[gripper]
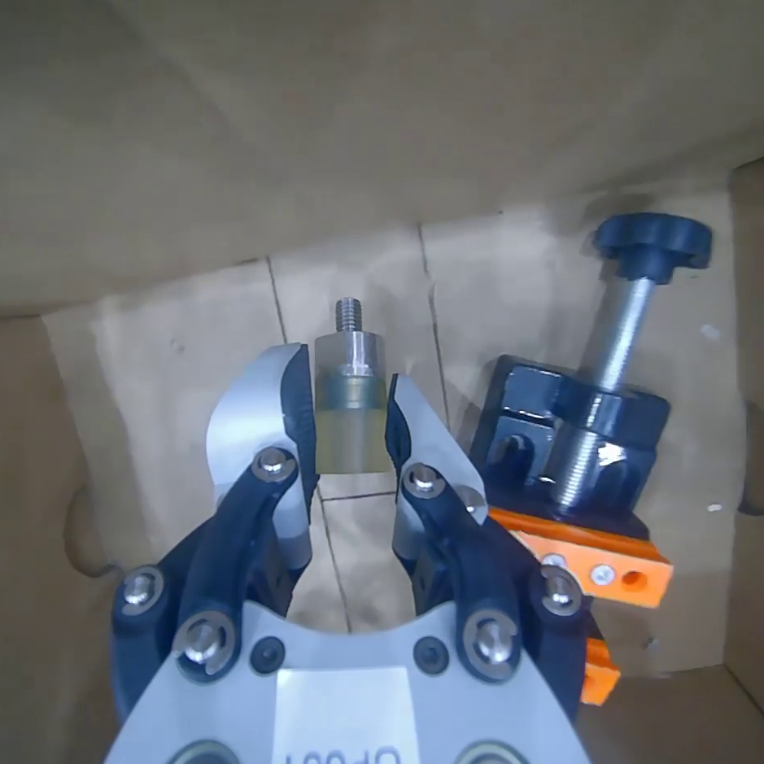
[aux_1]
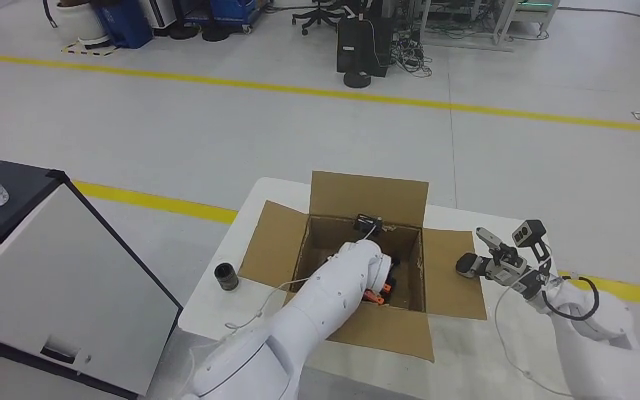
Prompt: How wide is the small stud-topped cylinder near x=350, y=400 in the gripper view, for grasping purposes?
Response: 2.3 cm

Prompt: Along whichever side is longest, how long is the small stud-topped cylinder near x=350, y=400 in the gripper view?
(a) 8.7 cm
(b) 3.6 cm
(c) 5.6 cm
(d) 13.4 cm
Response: c

